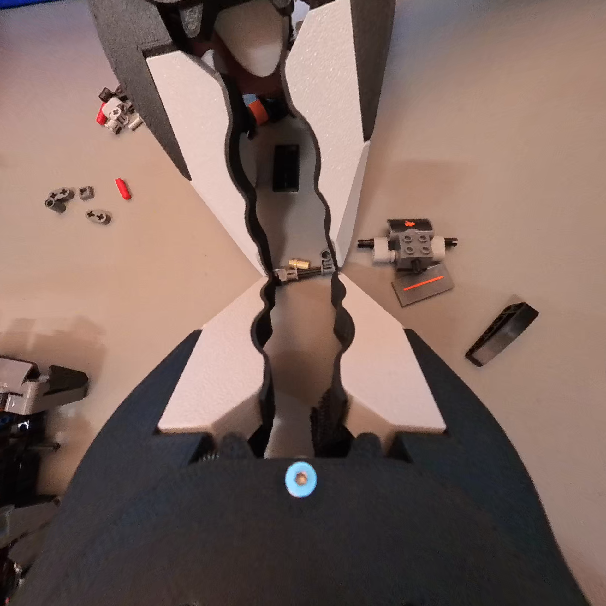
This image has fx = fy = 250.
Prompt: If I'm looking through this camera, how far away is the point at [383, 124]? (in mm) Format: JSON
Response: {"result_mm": 168}

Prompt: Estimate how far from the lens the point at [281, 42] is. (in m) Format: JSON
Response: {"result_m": 0.101}

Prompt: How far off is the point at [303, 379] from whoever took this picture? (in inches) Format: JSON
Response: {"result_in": 5.8}

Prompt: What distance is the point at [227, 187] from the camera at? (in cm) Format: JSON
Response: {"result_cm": 11.5}

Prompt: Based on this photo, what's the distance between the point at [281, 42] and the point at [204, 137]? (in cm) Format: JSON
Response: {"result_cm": 4.8}

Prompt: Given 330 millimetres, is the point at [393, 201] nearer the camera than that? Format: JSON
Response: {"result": true}

